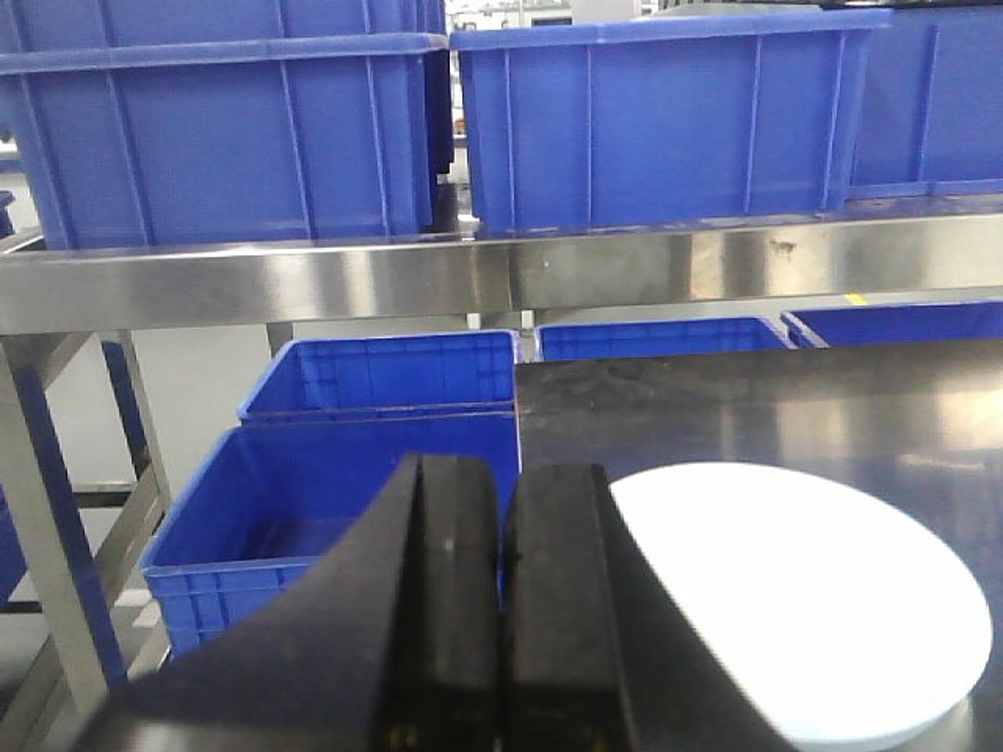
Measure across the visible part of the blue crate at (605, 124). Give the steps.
Physical size ≈ 32.8 cm
Edge pixels: (467, 134), (860, 107)
Size in pixels = √((860 − 467)² + (134 − 107)²) = 394 px
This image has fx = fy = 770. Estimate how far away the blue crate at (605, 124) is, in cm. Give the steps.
Distance from the camera = focal length × physical size ÷ size in pixels = 770 × 32.8 ÷ 394 = 64.1 cm
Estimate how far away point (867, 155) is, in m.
0.76
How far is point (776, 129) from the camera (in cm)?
65.6
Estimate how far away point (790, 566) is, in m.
0.38
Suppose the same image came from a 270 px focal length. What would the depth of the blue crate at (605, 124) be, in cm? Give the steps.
Distance from the camera = focal length × physical size ÷ size in pixels = 270 × 32.8 ÷ 394 = 22.5 cm
